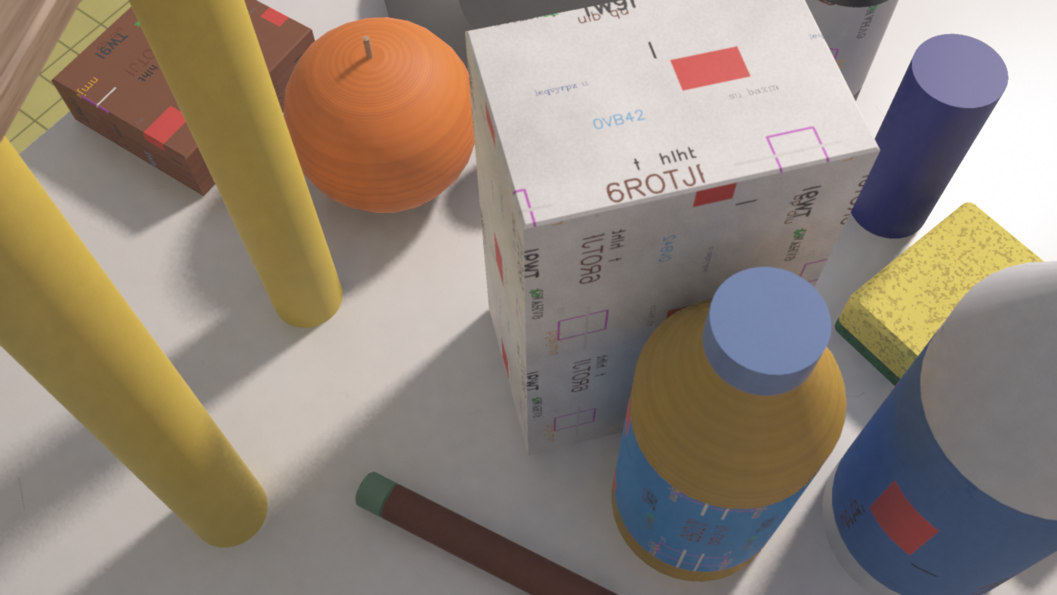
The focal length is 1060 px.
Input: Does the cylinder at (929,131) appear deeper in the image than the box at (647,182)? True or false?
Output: true
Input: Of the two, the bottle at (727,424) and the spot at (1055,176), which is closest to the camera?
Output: the bottle at (727,424)
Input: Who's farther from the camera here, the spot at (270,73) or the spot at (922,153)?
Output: the spot at (270,73)
